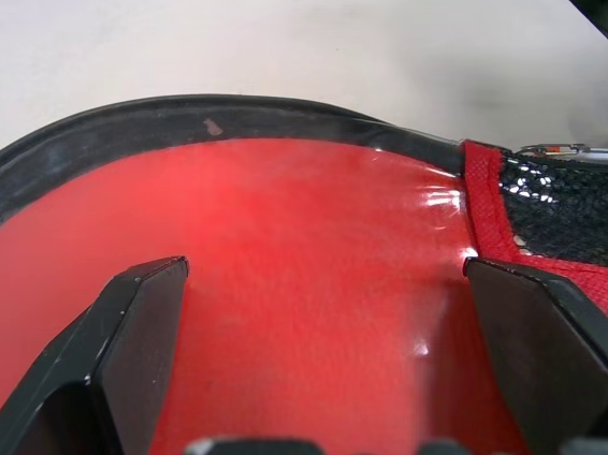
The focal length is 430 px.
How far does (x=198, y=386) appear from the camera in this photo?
9.2 centimetres

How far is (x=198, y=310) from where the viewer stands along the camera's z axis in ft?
0.337

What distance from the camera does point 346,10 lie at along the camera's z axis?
256 mm

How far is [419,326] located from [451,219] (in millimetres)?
34

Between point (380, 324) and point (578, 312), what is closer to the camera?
point (578, 312)

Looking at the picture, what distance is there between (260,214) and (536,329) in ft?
0.246

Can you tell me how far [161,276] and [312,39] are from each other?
0.196 metres

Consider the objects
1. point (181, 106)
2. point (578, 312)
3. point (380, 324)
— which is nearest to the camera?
point (578, 312)

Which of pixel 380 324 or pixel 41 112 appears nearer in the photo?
pixel 380 324

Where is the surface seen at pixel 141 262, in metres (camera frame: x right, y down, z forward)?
(-0.043, 0.009, 0.110)

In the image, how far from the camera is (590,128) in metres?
0.181

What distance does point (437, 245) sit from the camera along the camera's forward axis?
11.4cm

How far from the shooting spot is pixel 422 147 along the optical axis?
0.446ft

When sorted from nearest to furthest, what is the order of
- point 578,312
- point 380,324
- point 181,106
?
1. point 578,312
2. point 380,324
3. point 181,106

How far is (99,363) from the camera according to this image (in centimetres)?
5.7

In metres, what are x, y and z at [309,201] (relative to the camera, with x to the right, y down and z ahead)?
(0.002, -0.008, 0.126)

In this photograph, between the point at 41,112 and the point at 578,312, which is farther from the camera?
the point at 41,112

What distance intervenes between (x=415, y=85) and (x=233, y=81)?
3.51 inches

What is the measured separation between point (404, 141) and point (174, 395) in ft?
0.330

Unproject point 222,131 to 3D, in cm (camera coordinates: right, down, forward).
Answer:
(-2.7, -3.2, 14.2)

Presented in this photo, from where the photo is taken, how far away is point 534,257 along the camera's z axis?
0.109m

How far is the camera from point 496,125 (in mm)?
185
